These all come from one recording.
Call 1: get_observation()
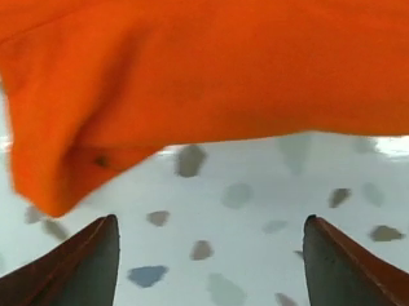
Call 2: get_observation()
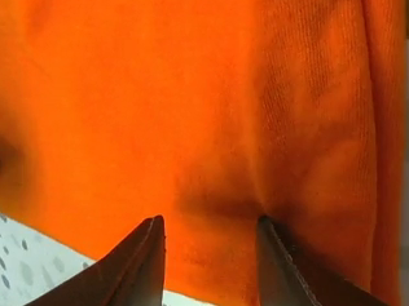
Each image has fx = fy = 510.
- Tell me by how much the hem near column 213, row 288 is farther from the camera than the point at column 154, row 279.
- 1.7 in
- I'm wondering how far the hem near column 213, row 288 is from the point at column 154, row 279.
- 1.9 in
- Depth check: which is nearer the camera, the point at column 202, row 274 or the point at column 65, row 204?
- the point at column 202, row 274
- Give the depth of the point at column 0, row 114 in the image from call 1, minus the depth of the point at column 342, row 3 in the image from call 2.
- 5.2 in
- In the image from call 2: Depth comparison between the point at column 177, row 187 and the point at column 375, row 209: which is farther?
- the point at column 177, row 187
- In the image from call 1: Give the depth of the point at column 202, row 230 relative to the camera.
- 8.9 in
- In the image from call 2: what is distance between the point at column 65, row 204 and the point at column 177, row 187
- 2.8 in
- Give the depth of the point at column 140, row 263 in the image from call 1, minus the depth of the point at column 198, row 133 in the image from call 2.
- 3.8 in
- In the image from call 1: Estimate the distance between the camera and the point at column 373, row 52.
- 7.5 in
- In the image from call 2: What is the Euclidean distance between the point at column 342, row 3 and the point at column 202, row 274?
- 3.9 in
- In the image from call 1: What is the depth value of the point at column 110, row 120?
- 8.6 in
